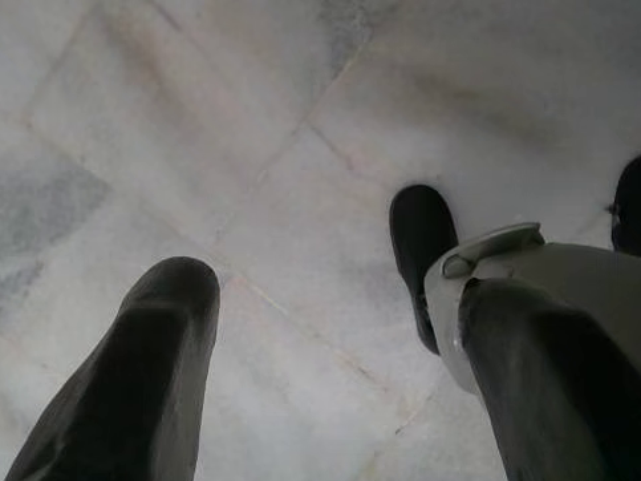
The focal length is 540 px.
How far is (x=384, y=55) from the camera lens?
23.25 inches

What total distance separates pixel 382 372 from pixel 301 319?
114mm

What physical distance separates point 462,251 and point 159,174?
42.6cm

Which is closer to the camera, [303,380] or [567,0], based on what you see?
[567,0]

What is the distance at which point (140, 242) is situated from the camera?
0.644 m

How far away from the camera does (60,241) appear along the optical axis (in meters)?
0.652

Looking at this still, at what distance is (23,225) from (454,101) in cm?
53.5

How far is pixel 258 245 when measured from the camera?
2.082 feet

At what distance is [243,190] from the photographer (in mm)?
625

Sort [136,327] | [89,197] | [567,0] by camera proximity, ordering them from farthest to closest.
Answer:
[89,197] → [567,0] → [136,327]

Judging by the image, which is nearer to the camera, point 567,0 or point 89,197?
point 567,0

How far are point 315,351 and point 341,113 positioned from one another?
279 mm

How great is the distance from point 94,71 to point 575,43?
53.1 cm

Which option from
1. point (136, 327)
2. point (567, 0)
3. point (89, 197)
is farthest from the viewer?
point (89, 197)

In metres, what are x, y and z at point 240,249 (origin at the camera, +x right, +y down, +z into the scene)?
(-0.094, 0.010, 0.636)

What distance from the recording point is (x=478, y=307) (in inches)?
3.95

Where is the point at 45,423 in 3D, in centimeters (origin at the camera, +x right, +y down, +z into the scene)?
(-3.2, 2.1, 6.2)

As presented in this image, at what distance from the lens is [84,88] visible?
24.37 inches

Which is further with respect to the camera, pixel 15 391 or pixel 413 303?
pixel 15 391

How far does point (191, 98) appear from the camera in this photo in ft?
2.009

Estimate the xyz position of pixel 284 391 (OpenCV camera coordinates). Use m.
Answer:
(-0.044, 0.183, 0.659)

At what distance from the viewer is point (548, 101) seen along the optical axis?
58.6 centimetres

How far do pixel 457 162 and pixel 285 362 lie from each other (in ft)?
1.002
